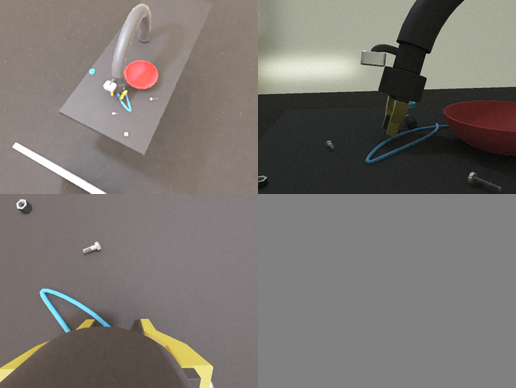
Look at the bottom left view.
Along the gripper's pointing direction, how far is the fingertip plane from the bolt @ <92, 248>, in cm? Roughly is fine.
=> 4 centimetres from the fingertips.
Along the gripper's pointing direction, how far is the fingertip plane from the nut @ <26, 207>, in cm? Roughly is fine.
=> 7 centimetres from the fingertips.
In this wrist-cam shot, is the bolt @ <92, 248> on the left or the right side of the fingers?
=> The bolt @ <92, 248>? left.
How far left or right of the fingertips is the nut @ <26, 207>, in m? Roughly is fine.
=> Probably 0.14 metres to the left.
